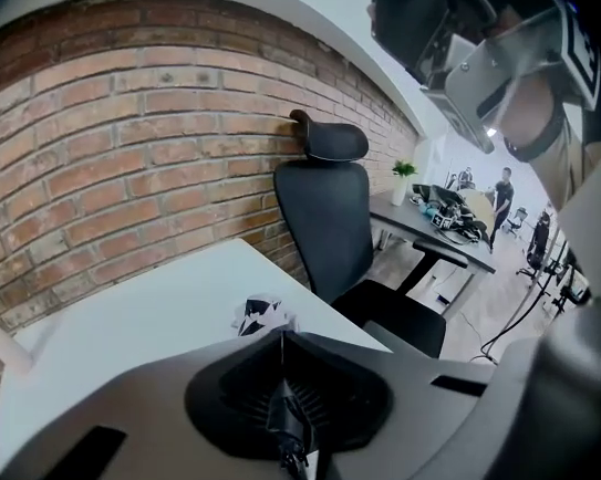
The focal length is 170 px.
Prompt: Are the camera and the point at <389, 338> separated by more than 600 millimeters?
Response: no

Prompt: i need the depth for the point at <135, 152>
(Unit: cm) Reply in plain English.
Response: The camera sees the point at <135, 152> at a depth of 24.3 centimeters.

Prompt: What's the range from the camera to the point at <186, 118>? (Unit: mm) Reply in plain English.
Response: The estimated depth of the point at <186, 118> from the camera is 296 millimeters.

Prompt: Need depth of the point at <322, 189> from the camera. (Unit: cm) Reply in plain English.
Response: The point at <322, 189> sits 52.5 centimeters from the camera.

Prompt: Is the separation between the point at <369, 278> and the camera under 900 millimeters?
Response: no

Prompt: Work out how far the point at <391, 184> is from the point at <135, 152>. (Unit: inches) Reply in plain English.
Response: The distance separating the point at <391, 184> and the point at <135, 152> is roughly 66.8 inches.

